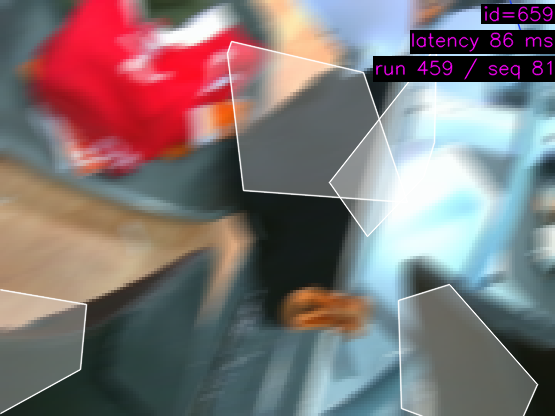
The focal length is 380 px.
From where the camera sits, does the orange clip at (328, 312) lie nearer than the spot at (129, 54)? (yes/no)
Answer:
yes
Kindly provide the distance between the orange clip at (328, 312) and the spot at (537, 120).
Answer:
approx. 13.4 centimetres
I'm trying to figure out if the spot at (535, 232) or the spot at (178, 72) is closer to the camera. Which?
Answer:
the spot at (178, 72)
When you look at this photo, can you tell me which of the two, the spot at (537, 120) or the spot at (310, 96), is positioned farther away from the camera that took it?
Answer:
the spot at (310, 96)
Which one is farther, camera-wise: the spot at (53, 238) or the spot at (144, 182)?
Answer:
the spot at (144, 182)
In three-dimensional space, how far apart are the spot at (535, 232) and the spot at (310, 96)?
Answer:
approx. 403.4 centimetres
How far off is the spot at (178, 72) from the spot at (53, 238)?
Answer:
approx. 18.9 centimetres
